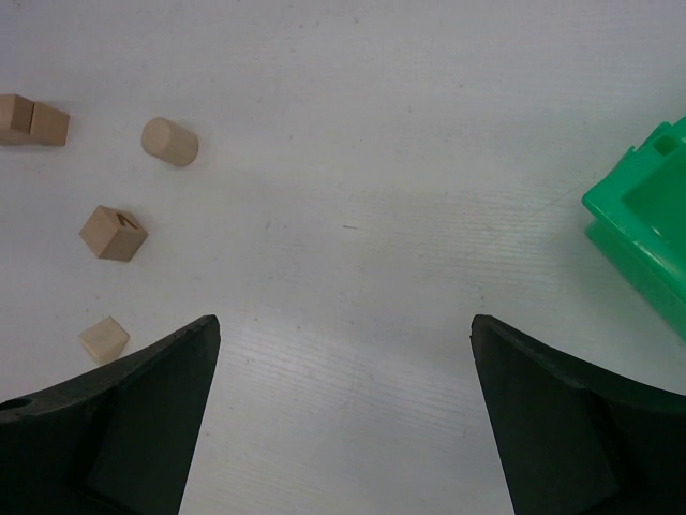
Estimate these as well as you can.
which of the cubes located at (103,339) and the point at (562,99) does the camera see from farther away The cubes located at (103,339) is further.
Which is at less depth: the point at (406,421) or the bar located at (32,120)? That's the point at (406,421).
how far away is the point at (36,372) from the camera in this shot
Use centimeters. Approximately 36.4cm.
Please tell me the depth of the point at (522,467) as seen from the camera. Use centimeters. I'd say 10.6cm.
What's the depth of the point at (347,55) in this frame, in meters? The camera is 0.290m from the point at (347,55).
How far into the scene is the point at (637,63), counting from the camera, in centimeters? About 22.9cm from the camera.
